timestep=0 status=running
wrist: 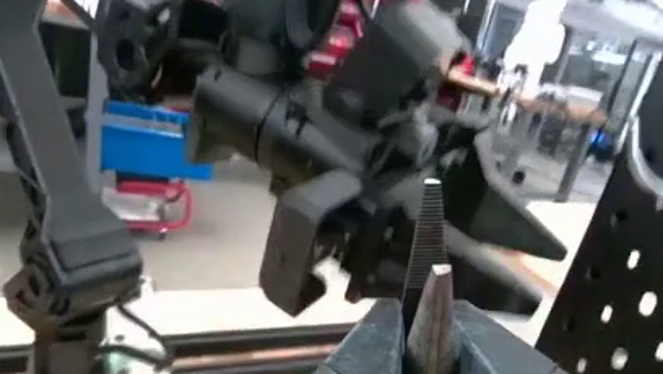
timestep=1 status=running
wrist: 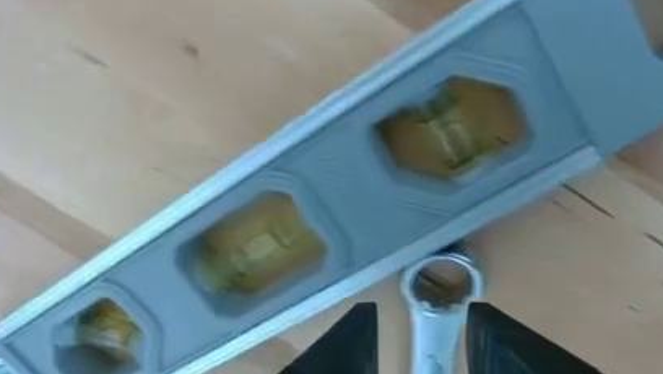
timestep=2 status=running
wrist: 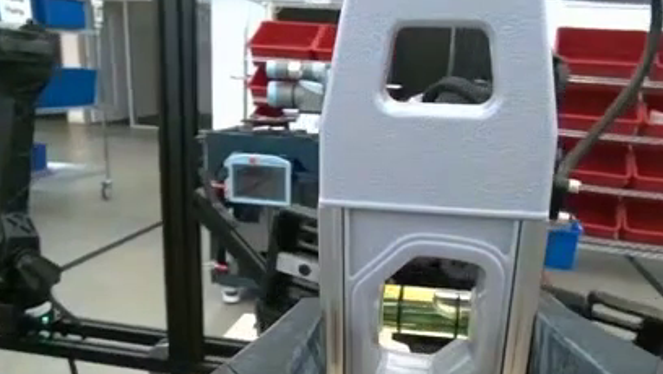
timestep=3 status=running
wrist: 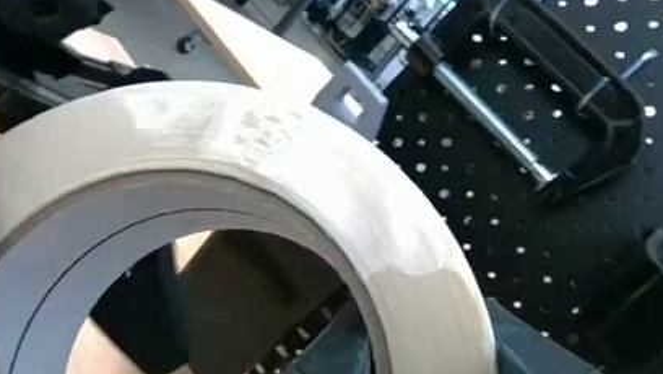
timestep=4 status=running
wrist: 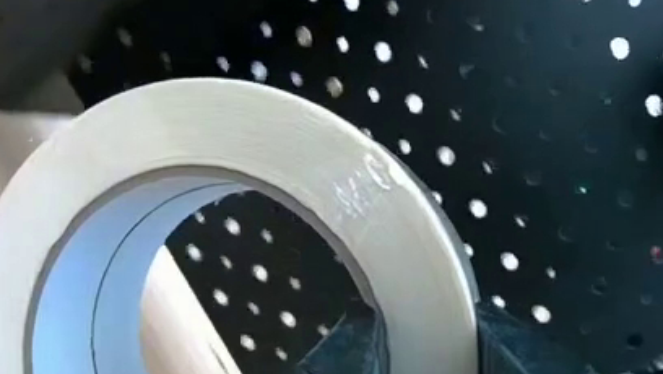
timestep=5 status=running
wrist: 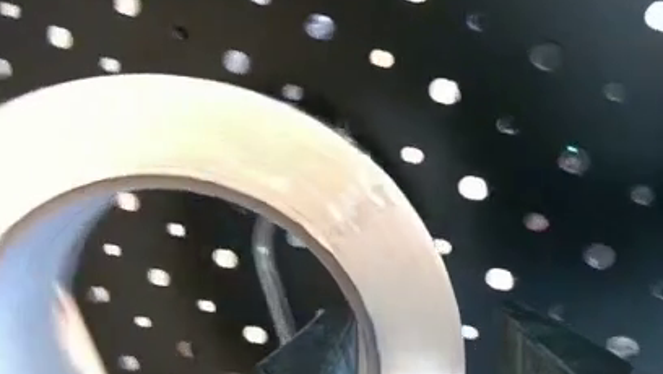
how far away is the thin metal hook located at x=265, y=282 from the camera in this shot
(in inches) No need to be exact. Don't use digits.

Six inches.

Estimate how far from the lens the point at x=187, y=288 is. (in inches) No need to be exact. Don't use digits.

Six inches.

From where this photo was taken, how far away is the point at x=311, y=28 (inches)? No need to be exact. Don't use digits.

Five inches.

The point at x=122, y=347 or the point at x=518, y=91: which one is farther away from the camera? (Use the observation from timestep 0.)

The point at x=518, y=91.

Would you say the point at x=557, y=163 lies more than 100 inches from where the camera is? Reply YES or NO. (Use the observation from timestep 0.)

YES.

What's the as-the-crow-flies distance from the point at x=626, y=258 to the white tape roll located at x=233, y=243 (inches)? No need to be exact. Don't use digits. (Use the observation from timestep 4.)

Seven inches.

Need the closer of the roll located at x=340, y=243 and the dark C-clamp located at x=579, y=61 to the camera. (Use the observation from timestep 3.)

The roll.

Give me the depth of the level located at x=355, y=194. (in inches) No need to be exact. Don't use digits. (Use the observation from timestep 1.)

Four inches.

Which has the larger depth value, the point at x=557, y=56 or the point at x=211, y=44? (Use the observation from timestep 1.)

The point at x=211, y=44.

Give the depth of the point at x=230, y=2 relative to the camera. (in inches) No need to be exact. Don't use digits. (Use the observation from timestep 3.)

One hundred thirty-seven inches.

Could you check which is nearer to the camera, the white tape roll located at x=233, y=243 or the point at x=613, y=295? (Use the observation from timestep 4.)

The point at x=613, y=295.

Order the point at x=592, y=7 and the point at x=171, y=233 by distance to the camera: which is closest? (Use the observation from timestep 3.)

The point at x=171, y=233.

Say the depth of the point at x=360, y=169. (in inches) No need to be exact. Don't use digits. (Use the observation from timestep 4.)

Four inches.

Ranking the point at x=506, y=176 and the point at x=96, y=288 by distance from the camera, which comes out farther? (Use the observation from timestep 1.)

The point at x=96, y=288.

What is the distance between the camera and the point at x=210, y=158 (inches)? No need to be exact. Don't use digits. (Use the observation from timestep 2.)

One hundred two inches.

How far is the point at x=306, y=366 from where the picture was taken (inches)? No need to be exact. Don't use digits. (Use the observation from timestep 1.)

Three inches.

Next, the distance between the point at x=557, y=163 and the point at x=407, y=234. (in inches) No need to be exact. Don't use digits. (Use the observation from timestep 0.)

One hundred sixty inches.

